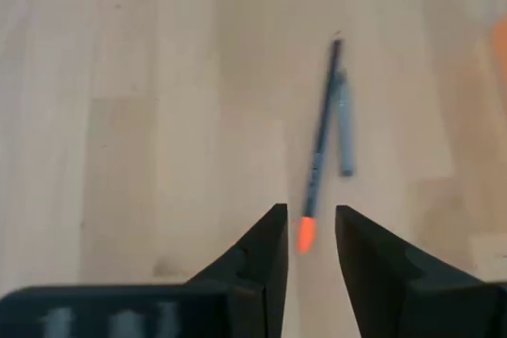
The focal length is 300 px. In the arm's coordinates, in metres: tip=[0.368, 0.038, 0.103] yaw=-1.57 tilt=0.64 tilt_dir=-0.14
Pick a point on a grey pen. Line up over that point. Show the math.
Grey pen: pixel (345, 127)
Where the gripper would land: (283, 237)
Error right in the picture ≈ 0.048 m
Error up in the picture ≈ 0.085 m
Picture right, in the arm's axes = (cos(yaw), sin(yaw)) = (cos(-1.57), sin(-1.57)) = (0.001, -1.000)
Picture up, in the arm's axes = (-sin(yaw), cos(yaw)) = (1.000, 0.001)
Move = error right × picture right + error up × picture up = 0.048 × (0.001, -1.000) + 0.085 × (1.000, 0.001) = (0.085, -0.048) m
Goal = tip + move = (0.368, 0.038) + (0.085, -0.048) = (0.453, -0.010) m
Length of the move = √(0.085² + (-0.048)²) = 0.098 m
Already lined up (within 0.02 m)? 0.098 ≥ 0.02, so no
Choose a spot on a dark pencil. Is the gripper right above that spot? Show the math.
Dark pencil: pixel (321, 141)
Where the gripper would land: (283, 237)
Error right in the picture ≈ 0.028 m
Error up in the picture ≈ 0.073 m
Picture right, in the arm's axes = (cos(yaw), sin(yaw)) = (cos(-1.57), sin(-1.57)) = (0.001, -1.000)
Picture up, in the arm's axes = (-sin(yaw), cos(yaw)) = (1.000, 0.001)
Move = error right × picture right + error up × picture up = 0.028 × (0.001, -1.000) + 0.073 × (1.000, 0.001) = (0.073, -0.028) m
Goal = tip + move = (0.368, 0.038) + (0.073, -0.028) = (0.441, 0.010) m
Length of the move = √(0.073² + (-0.028)²) = 0.078 m
Lined up (within 0.02 m)? 0.078 ≥ 0.02, so no
